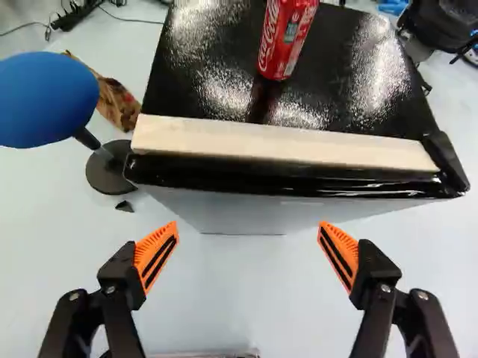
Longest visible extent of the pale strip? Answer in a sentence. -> It's about 16.4 in long.
